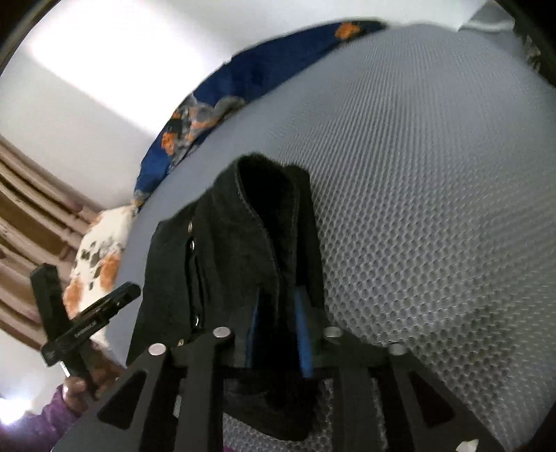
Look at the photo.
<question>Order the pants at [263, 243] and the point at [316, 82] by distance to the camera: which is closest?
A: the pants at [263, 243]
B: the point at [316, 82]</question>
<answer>A</answer>
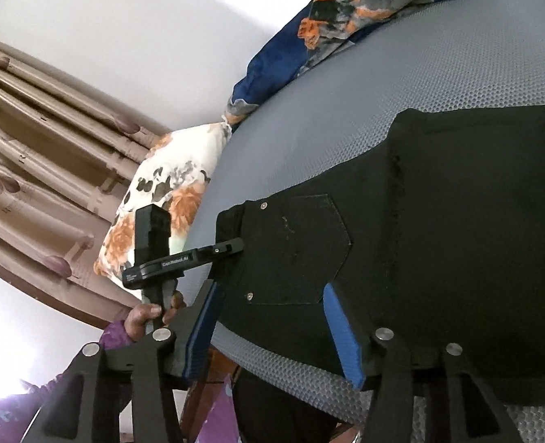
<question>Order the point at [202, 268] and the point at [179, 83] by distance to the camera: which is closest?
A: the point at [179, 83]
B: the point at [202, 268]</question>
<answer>B</answer>
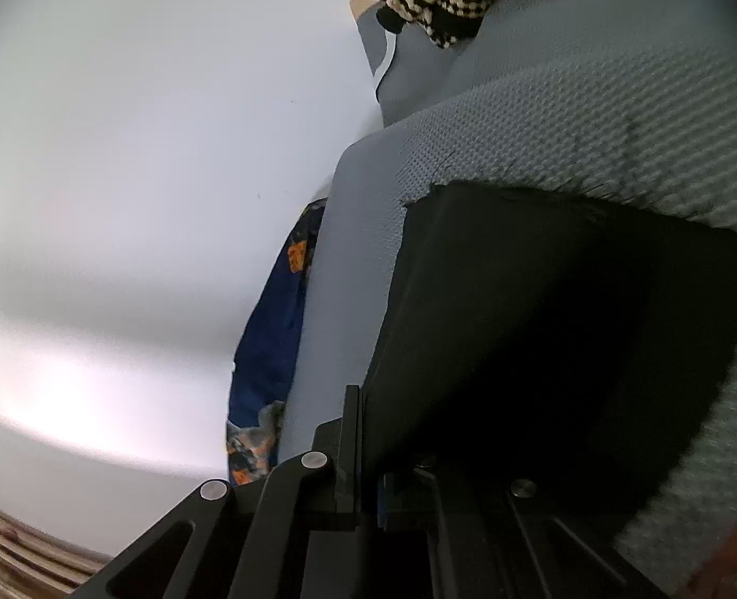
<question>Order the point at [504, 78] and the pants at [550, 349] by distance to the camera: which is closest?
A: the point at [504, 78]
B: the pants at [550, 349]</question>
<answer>B</answer>
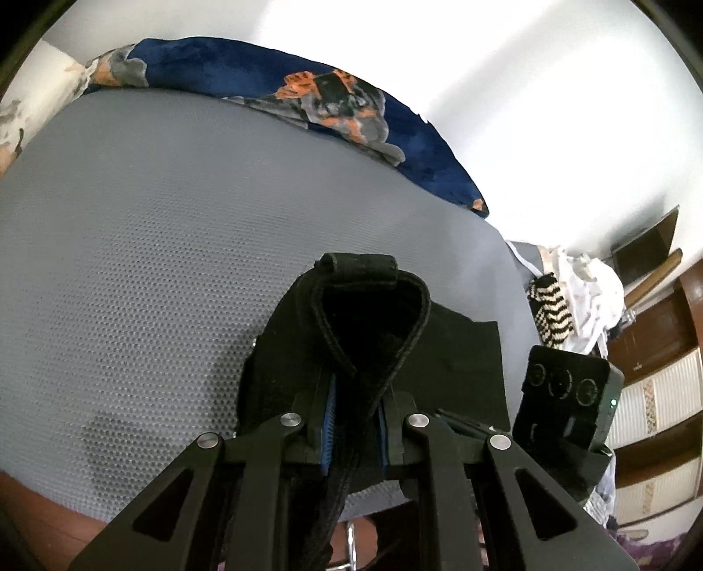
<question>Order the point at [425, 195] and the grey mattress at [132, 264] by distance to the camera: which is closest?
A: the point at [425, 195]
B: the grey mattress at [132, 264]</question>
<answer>B</answer>
